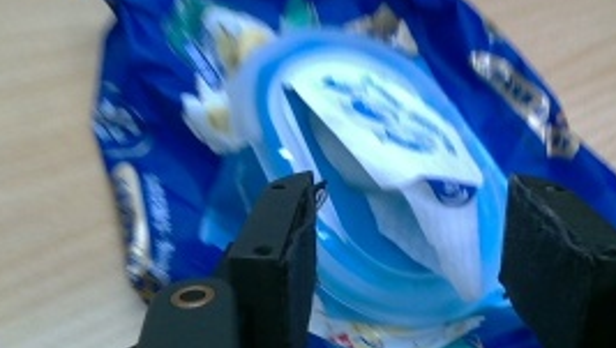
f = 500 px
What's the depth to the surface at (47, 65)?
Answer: 0.199 m.
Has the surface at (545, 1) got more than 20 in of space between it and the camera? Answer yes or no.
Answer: No.
